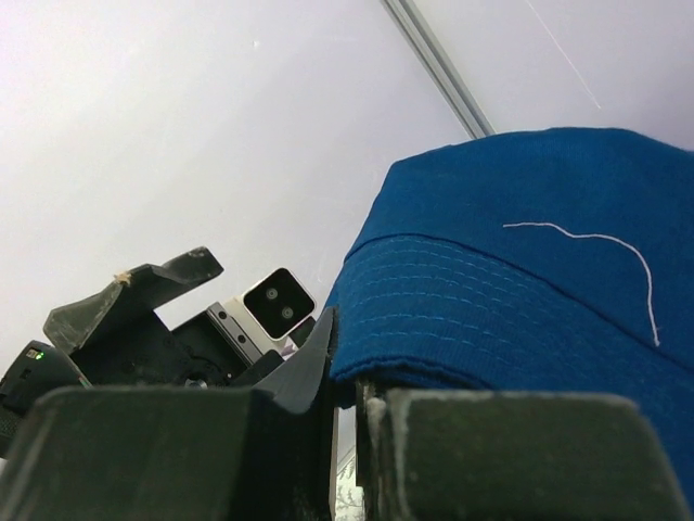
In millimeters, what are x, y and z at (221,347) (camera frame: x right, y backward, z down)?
(-84, -274, 53)

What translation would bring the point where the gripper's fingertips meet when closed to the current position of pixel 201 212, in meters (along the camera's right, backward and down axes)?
(-0.223, -0.485, -0.098)

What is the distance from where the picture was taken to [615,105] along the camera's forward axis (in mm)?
535

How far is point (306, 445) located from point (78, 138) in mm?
650

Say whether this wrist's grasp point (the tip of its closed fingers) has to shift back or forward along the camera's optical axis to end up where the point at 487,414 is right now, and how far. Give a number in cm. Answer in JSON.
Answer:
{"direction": "back", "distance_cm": 11.6}

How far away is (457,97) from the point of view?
729 mm

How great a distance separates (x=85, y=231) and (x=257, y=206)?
24.1 cm

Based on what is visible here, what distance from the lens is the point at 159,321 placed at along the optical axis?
24.3cm

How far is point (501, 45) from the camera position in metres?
0.589

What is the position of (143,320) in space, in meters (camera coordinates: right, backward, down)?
(-0.114, -0.233, 0.030)

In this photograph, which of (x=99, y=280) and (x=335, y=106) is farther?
(x=335, y=106)

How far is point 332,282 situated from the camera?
0.731 metres

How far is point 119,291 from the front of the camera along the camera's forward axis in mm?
161

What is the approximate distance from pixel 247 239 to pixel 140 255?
0.512ft

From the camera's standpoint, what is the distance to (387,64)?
0.692 m

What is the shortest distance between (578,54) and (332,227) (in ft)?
1.373

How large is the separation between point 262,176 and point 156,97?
0.179 metres

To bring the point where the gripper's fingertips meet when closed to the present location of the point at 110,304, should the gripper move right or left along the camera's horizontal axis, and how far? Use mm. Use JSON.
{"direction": "left", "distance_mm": 95}

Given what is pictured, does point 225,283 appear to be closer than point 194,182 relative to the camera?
No

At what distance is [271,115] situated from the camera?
64.3cm

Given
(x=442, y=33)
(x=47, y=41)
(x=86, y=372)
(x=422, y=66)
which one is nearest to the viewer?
(x=86, y=372)

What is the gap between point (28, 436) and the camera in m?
0.032

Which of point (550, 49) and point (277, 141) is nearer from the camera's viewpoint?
point (550, 49)

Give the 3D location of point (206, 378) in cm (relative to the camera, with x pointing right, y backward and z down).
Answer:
(-8.7, -25.6, 6.8)

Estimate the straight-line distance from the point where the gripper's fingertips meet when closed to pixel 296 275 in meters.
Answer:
0.568

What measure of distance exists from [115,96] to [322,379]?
2.039 ft

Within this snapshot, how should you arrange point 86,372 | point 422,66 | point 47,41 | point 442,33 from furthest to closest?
point 422,66, point 442,33, point 47,41, point 86,372
